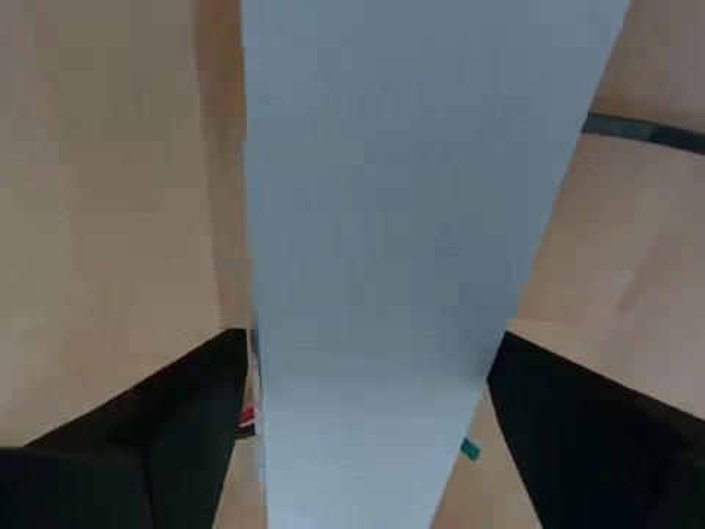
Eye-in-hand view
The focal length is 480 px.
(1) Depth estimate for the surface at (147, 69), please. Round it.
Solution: 12 cm
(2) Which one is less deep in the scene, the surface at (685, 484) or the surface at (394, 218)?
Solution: the surface at (685, 484)
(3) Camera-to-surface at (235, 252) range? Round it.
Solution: 16 cm
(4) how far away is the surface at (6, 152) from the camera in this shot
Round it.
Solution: 14 cm
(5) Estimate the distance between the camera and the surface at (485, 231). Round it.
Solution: 8 cm
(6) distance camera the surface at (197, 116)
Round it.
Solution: 13 cm
